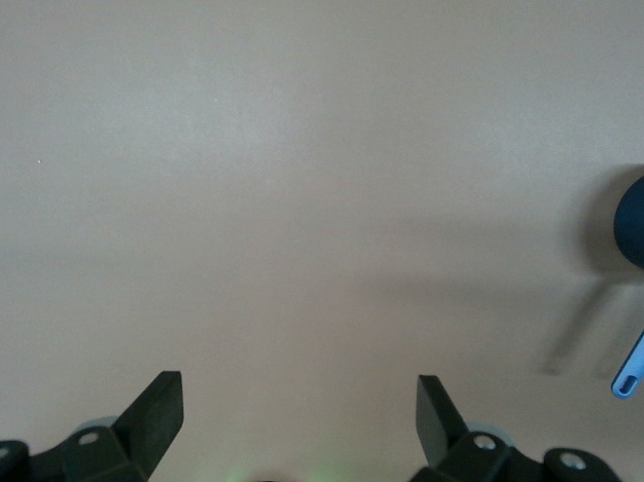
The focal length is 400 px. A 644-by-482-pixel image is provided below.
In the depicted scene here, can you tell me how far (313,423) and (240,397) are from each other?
0.131 meters

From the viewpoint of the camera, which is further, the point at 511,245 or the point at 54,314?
the point at 54,314

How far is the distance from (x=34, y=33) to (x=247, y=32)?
30.7cm

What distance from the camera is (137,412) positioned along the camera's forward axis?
11.7 centimetres

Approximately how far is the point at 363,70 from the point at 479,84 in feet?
0.546

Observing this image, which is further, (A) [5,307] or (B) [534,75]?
(A) [5,307]

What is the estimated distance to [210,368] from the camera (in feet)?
2.145

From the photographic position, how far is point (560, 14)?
54.5 cm

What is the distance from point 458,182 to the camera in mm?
589

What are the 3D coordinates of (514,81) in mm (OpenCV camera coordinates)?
(274, -226, 562)

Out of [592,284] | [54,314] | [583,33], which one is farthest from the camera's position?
[54,314]

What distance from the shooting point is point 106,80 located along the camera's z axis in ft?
1.911

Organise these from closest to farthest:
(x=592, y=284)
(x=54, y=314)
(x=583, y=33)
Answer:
(x=583, y=33)
(x=592, y=284)
(x=54, y=314)

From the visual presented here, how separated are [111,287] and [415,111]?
0.542 metres

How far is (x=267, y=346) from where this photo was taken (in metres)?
0.644

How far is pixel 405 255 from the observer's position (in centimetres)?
61.0

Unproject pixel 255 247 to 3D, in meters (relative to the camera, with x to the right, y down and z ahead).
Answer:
(-0.102, 0.010, 0.616)

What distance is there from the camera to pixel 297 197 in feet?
1.968

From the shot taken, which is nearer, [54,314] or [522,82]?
[522,82]

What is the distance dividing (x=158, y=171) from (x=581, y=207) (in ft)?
2.086

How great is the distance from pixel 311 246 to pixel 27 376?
0.533 m

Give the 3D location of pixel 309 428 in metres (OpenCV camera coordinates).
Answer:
(-0.022, 0.316, 0.666)

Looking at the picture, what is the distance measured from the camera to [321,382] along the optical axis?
65.1 cm
